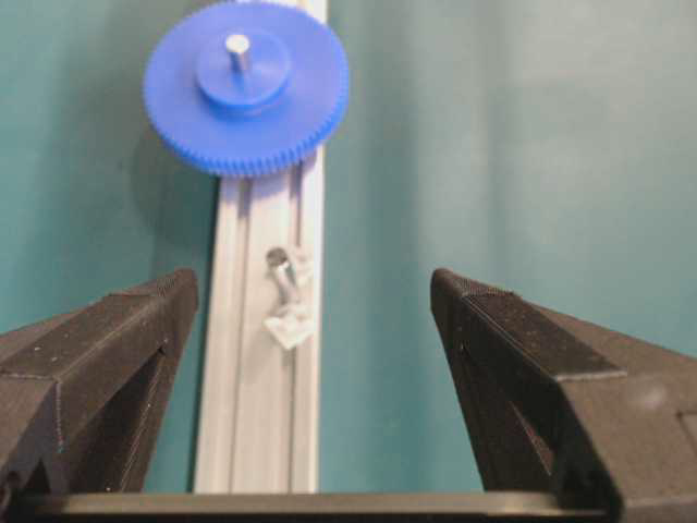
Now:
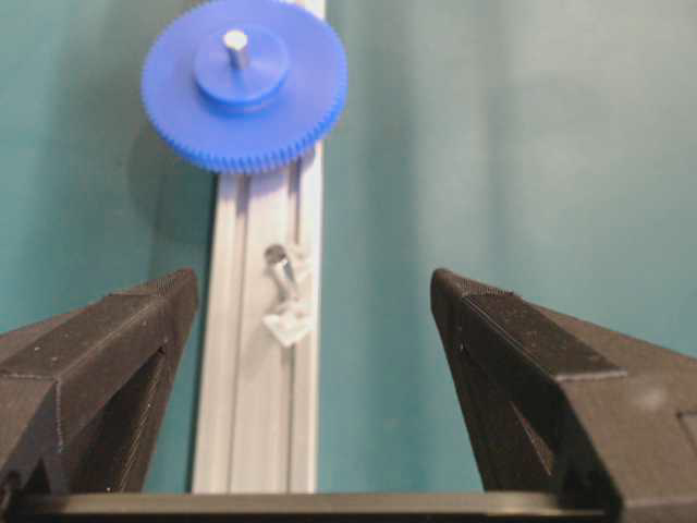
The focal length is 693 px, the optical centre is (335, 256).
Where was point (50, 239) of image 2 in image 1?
[53, 241]
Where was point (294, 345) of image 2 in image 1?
[295, 348]
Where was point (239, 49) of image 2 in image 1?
[241, 53]
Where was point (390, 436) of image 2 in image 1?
[391, 437]
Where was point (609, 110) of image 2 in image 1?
[608, 113]
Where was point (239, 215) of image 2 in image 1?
[240, 218]
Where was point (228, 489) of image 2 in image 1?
[229, 489]
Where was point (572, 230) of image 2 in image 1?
[571, 232]
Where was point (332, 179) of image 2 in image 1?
[333, 181]
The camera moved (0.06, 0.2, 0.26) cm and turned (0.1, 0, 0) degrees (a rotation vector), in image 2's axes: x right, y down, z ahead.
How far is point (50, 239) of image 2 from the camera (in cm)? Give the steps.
In image 1: (53, 241)
Lens distortion: small
Without the rotation = (53, 241) rotated by (-0.1, 0, 0) degrees = (53, 242)
Shift in x = 53 − 50 = 3 px, too small to triangulate
Depth ≈ 43.4 cm
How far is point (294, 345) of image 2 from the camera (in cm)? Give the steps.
In image 1: (295, 348)
Lens distortion: small
Without the rotation = (295, 348) rotated by (-0.1, 0, 0) degrees = (295, 349)
Shift in y = 349 − 345 = 4 px, too small to triangulate
Depth ≈ 38.0 cm
